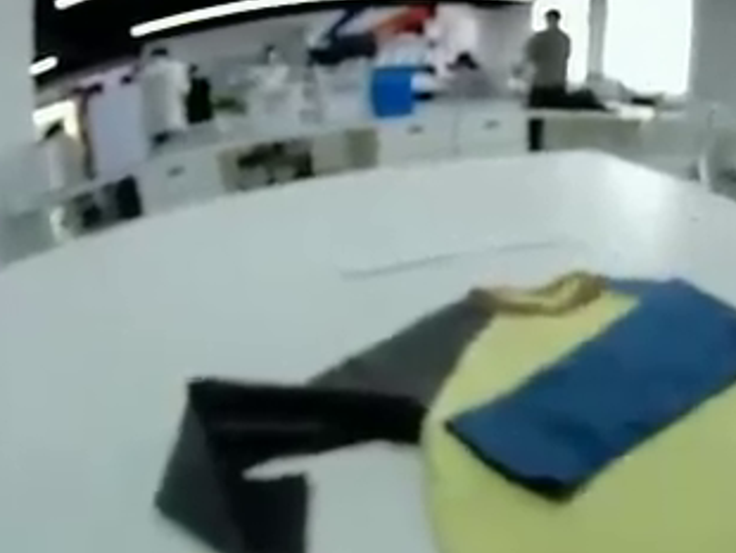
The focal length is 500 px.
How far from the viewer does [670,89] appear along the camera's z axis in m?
4.484

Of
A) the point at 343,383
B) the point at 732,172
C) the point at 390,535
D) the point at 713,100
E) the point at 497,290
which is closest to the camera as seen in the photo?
the point at 390,535

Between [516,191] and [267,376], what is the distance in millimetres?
616

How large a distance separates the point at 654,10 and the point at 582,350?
593.9 cm

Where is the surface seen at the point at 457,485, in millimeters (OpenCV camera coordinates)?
(46, 115, 259)

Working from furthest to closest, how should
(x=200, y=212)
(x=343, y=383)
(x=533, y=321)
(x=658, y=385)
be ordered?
(x=200, y=212) > (x=533, y=321) > (x=343, y=383) > (x=658, y=385)

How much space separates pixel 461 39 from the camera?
19.908 feet

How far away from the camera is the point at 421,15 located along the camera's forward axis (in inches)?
236.70

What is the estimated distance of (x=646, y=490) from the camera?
22.7cm

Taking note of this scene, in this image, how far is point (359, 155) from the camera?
9.567 ft

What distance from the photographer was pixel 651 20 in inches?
180.38

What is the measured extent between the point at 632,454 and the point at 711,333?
0.180m

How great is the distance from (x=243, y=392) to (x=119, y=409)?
0.156 meters

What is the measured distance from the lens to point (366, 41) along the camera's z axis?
6007 mm

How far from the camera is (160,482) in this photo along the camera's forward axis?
0.301 meters

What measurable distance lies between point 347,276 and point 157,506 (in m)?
0.341

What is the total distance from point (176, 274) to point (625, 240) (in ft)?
1.988

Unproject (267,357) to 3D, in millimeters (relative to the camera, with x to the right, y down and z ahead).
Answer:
(-89, 66, 431)

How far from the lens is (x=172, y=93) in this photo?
3.912 m

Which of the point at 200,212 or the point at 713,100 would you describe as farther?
the point at 713,100

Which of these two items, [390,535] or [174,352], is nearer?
[390,535]

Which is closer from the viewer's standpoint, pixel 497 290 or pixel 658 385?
pixel 658 385

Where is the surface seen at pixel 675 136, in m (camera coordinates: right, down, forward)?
(1.578, -0.837, 2.306)
